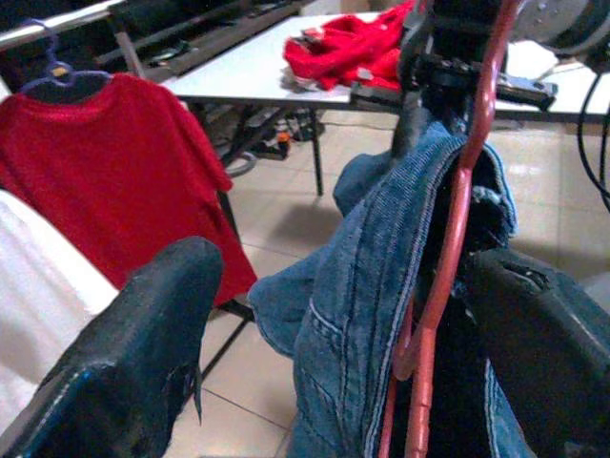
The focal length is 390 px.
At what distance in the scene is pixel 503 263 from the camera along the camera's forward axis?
0.087 m

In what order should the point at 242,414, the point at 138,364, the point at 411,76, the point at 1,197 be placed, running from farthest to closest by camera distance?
the point at 242,414 > the point at 1,197 > the point at 411,76 > the point at 138,364

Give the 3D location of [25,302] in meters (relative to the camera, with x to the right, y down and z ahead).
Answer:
(-0.462, 0.117, 0.630)

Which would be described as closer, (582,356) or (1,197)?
(582,356)

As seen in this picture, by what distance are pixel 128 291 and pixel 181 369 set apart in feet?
0.059

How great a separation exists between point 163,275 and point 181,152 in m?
0.741

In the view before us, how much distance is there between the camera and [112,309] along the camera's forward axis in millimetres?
68

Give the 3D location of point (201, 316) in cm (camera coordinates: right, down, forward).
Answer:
(-2.3, 1.9, 8.5)

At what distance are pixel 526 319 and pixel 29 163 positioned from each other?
0.868 metres

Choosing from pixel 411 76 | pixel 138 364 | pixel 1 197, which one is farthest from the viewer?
pixel 1 197

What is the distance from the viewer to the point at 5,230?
56.3 cm

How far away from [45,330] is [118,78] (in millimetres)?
460

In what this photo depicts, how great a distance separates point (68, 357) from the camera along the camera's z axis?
0.061m

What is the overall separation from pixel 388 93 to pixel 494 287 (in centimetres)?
20.8

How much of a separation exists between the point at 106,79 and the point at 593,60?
28.84 inches

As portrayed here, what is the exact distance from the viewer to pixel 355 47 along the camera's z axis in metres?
0.744

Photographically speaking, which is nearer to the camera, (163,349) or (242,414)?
(163,349)

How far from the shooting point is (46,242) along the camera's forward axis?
1.917 feet

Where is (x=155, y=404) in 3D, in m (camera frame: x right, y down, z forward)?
(-0.026, 0.029, 0.065)

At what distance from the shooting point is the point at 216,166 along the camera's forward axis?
0.790m

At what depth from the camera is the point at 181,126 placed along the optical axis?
75.0cm

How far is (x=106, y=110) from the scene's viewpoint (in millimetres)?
704

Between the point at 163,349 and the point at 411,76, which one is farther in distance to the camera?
the point at 411,76
